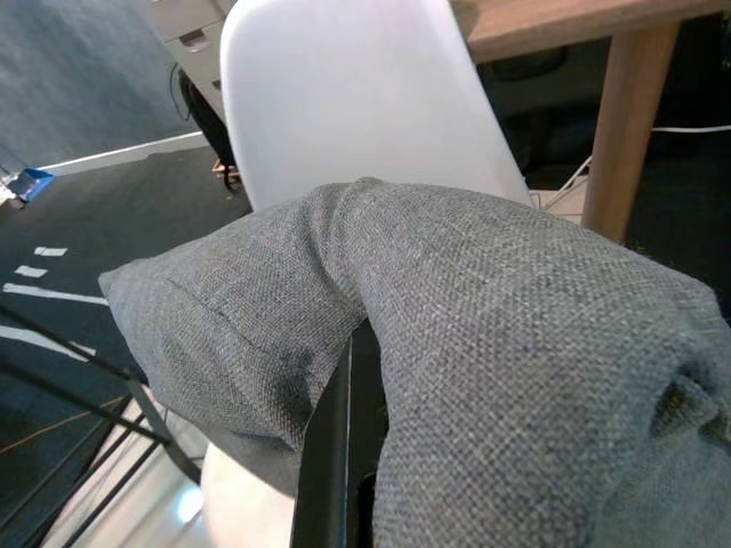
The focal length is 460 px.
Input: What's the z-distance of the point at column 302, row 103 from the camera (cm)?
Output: 48.9 cm, roughly.
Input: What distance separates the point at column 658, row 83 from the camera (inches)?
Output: Close to 18.8 in.
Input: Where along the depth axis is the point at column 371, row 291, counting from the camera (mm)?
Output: Depth: 84 mm.
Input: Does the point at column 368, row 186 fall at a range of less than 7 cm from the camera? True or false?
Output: False
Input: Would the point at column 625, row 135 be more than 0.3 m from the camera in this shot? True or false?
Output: True
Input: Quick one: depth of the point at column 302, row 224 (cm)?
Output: About 11.7 cm.
